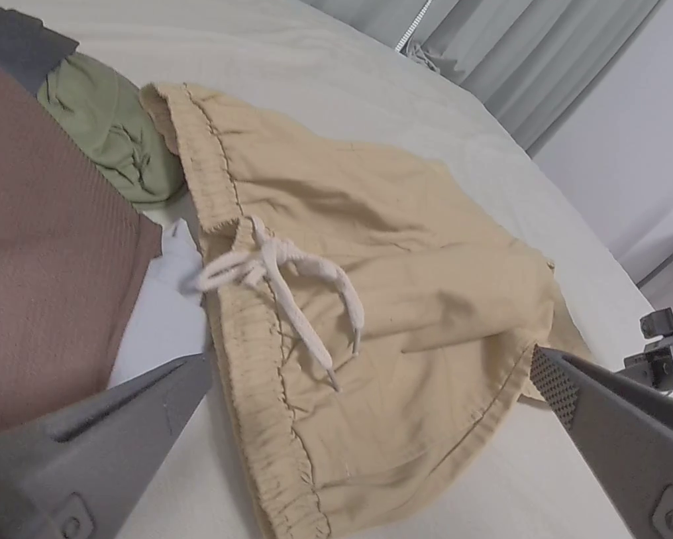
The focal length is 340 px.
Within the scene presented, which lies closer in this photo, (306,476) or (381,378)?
(306,476)

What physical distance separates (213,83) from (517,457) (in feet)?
1.56

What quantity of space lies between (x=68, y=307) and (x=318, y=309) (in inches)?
4.76

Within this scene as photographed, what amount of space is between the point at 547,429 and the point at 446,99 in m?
1.02

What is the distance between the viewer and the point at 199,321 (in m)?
0.18

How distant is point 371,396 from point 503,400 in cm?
12.1

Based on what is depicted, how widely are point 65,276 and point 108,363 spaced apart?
0.137 ft

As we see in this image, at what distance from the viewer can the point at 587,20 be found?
3.782ft

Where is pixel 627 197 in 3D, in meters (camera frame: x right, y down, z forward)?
(1.810, -0.355, 1.676)

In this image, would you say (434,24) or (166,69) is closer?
(166,69)

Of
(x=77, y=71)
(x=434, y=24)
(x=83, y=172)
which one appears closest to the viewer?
(x=83, y=172)

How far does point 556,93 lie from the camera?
155.1 cm

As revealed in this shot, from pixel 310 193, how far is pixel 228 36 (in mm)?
369

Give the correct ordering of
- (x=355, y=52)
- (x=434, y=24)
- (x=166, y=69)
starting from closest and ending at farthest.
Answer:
1. (x=166, y=69)
2. (x=355, y=52)
3. (x=434, y=24)

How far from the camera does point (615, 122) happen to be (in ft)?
5.15

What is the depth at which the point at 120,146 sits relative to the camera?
19.8cm

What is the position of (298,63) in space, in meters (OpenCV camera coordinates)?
(-0.069, -0.336, 0.502)

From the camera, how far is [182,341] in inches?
6.87

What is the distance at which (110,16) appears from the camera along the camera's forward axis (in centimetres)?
29.7

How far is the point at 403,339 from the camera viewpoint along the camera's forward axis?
10.24 inches

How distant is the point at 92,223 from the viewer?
150mm

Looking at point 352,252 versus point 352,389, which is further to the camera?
point 352,252

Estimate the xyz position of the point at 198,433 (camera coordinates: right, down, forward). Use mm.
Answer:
(-69, 85, 166)
